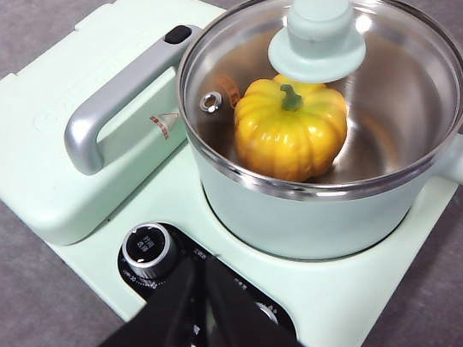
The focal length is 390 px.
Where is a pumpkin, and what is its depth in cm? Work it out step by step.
Pixel: (290, 128)
Edge pixels: (235, 117), (344, 140)
Size in the image = √((344 − 235)² + (140 − 117)²) = 111 px
Actual size ≈ 7.5 cm
Depth = focal length × actual size / size in the image = 390 × 7.5 / 111 = 26.4 cm
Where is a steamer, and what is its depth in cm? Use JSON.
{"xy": [320, 204], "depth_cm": 19.1}
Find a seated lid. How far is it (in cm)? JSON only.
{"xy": [317, 33], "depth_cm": 19.0}
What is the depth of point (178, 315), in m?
0.087
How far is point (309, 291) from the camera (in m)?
0.244
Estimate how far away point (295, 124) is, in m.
0.256
